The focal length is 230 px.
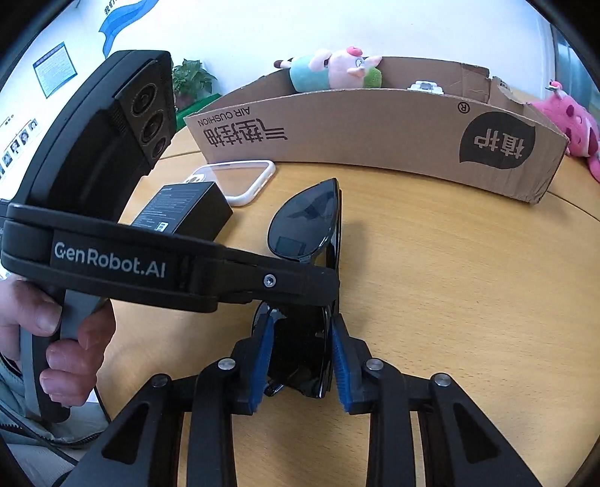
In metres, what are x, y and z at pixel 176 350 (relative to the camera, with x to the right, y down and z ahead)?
(-0.095, 0.069, 0.150)

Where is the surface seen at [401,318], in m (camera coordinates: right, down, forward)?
(0.060, 0.034, 0.123)

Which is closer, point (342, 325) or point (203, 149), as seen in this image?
point (342, 325)

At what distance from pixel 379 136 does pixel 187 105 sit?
1.366 metres

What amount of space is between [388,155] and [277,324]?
0.170 metres

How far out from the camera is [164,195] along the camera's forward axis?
8.28 inches

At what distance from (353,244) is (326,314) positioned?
6.9cm

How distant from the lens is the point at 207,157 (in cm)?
30.4

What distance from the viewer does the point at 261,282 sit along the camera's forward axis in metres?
0.072

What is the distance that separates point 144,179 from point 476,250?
60.1cm

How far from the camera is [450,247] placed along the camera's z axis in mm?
139

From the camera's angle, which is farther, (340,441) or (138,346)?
(138,346)

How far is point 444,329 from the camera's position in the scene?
11.1cm

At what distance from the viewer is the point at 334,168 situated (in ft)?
0.734

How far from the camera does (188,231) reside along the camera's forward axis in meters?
0.179

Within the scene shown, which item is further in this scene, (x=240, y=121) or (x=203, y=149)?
(x=203, y=149)

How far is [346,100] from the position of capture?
0.496 feet

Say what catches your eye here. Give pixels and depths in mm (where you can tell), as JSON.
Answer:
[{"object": "clear white-rimmed phone case", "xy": [240, 180]}, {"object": "pig plush", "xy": [333, 71], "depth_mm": 313}, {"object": "black carton", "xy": [183, 213], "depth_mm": 174}]
